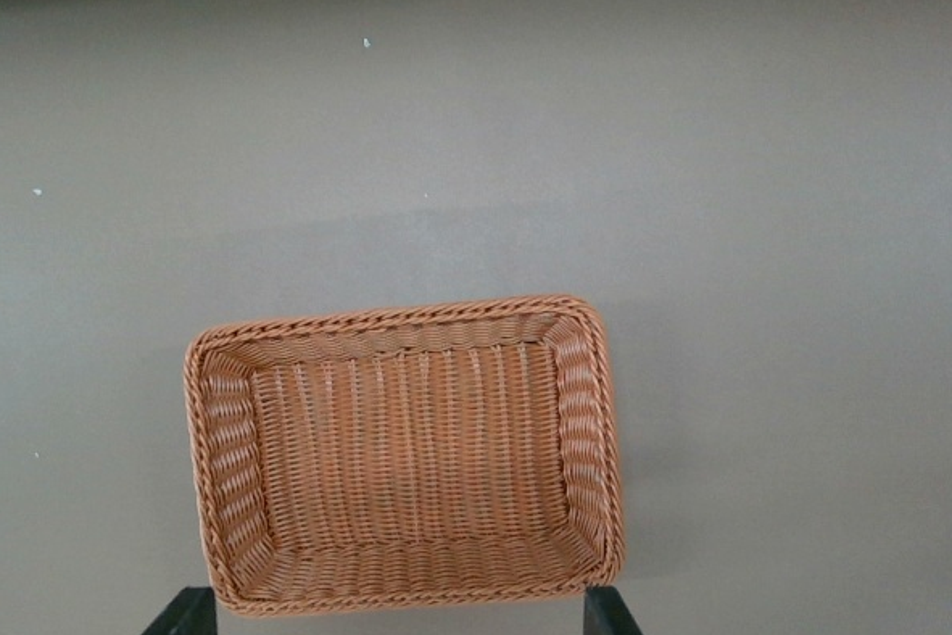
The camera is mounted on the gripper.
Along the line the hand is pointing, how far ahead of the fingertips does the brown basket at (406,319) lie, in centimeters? 32.5 centimeters in the pointing direction.
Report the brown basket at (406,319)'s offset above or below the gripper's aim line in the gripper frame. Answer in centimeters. Move 6.9 centimeters up.
